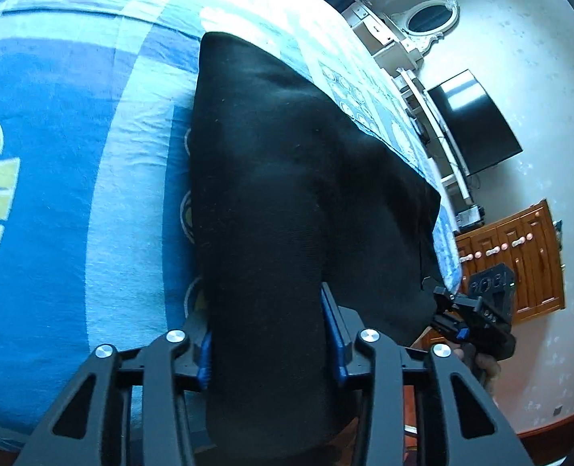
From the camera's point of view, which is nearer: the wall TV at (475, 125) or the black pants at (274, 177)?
black pants
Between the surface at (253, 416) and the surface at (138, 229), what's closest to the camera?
surface at (253, 416)
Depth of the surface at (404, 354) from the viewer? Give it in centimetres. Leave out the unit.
7.2
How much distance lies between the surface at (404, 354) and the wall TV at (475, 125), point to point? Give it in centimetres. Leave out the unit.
208.8
